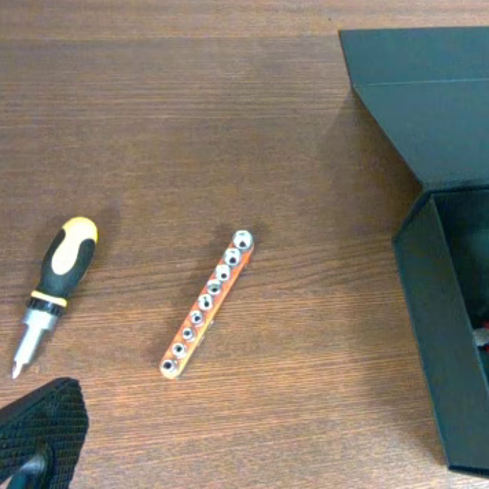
(1) What side-to-side motion aligns the claw with the orange socket rail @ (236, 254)? Use m. Round it. Reply in plain English.
Solution: The lateral offset of the orange socket rail from the gripper fingertips is 0.05 metres to the left.
(2) What side-to-side motion aligns the claw with the red pliers? Use m. Round it. Reply in plain English.
Solution: The lateral offset of the red pliers from the gripper fingertips is 0.15 metres to the right.
(3) Tool tip moves 0.14 metres along its heading. Still short of the red pliers afterwards?
Solution: Yes.
(4) How far does the hand have to reach forward to get level with the orange socket rail? Use m. Round it. Reply in plain English.
Solution: Depth-wise, along the approach, the orange socket rail lies in front of the fingers by 0.23 metres.
